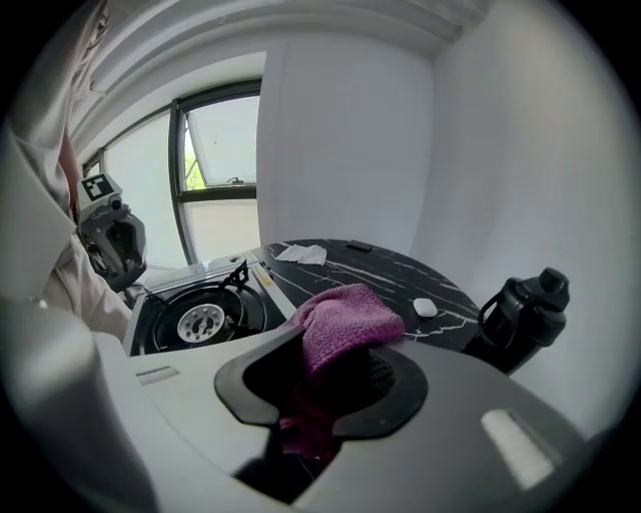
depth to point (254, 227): 120.1 centimeters.
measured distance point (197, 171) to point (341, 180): 141.6 centimeters.
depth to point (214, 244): 126.8 centimeters.
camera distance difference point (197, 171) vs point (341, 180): 31.7 centimeters.
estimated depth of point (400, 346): 6.7 centimeters.
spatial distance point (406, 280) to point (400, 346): 42.3 centimeters.
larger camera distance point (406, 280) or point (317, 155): Point (317, 155).
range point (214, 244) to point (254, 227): 48.5 centimeters.
